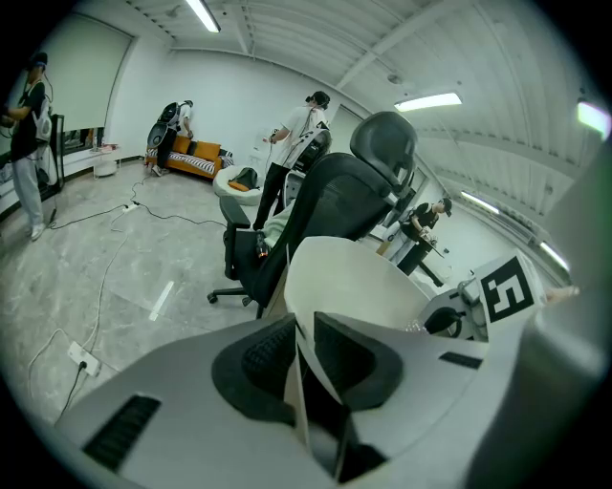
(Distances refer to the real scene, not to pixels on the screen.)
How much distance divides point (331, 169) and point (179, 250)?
1.39 metres

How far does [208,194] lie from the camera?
201.1 centimetres

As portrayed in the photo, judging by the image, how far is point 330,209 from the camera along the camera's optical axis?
373mm

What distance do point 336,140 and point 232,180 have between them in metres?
2.40

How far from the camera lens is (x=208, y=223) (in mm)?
1479

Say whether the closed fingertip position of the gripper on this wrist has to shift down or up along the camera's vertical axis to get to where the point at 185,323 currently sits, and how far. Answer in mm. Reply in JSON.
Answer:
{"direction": "down", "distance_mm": 436}

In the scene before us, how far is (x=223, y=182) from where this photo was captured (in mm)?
2089

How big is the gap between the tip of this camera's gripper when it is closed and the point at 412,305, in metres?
0.27

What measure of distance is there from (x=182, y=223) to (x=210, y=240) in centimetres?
40.8

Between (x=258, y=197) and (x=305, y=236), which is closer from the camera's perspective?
(x=305, y=236)

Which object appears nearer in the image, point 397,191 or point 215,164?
point 397,191

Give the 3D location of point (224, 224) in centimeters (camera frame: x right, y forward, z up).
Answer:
(-97.1, 159.3, 21.6)

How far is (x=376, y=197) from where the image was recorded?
1.437 feet

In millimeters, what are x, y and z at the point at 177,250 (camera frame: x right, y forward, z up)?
(-1105, 1007, -68)

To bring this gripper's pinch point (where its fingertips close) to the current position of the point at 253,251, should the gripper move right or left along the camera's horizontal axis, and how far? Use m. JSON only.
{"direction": "left", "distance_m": 0.276}

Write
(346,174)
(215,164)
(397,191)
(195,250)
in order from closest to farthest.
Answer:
(346,174) → (397,191) → (195,250) → (215,164)

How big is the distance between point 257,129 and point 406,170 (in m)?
3.26

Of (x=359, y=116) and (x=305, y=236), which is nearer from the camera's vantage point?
(x=305, y=236)

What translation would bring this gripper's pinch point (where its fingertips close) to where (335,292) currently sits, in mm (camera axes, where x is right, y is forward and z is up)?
(47, 141, -38)

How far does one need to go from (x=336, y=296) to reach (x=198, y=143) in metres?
3.61

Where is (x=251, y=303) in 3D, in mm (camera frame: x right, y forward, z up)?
(-403, 1010, -460)

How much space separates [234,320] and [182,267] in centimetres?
59.3

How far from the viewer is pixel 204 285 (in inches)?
36.23

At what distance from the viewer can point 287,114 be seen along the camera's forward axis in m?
2.36

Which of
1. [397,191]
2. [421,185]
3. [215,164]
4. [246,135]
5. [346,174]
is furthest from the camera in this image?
[421,185]

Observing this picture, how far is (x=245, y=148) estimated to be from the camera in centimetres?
260.2

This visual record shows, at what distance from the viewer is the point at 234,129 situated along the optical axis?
92.46 inches
